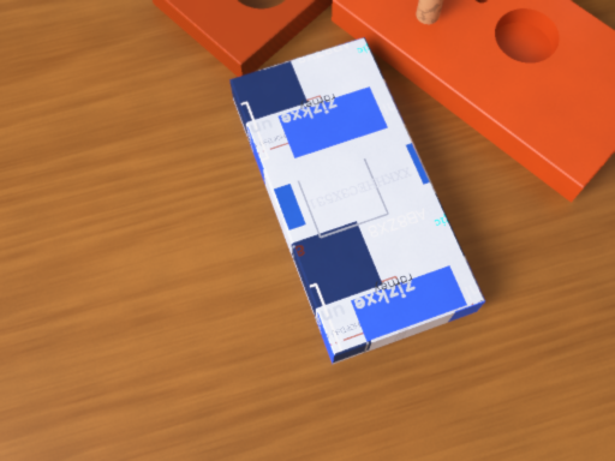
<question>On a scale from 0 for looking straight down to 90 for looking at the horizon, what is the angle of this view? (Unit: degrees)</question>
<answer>20°</answer>
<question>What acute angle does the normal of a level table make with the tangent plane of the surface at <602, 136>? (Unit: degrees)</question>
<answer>90°</answer>
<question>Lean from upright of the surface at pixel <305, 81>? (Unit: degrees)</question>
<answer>90°</answer>
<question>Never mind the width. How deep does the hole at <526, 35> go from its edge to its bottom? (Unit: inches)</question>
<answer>0.4in</answer>
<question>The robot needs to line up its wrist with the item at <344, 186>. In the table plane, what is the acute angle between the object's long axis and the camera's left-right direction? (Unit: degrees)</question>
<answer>70°</answer>
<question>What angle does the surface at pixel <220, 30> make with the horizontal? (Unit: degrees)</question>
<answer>0°</answer>
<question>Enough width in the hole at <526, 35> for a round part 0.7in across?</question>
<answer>Yes</answer>
